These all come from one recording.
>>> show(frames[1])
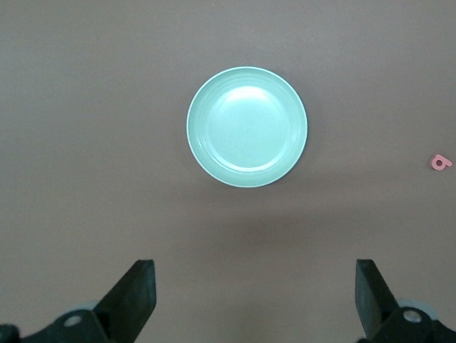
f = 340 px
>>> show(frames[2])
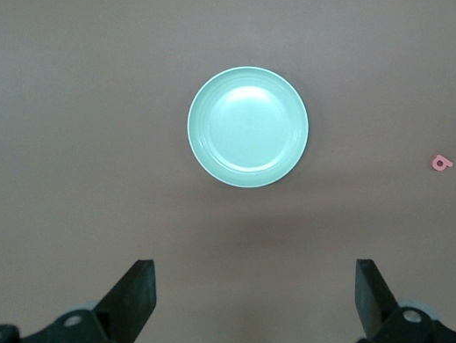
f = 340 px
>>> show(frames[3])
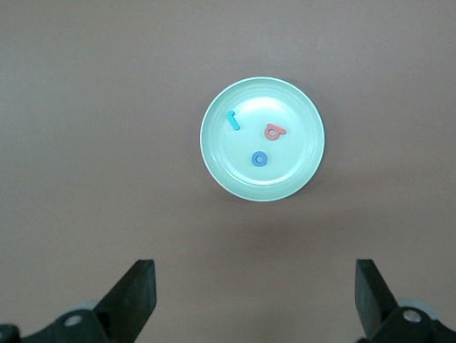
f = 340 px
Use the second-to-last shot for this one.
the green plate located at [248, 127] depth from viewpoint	571 mm
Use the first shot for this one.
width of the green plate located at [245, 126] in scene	197 mm
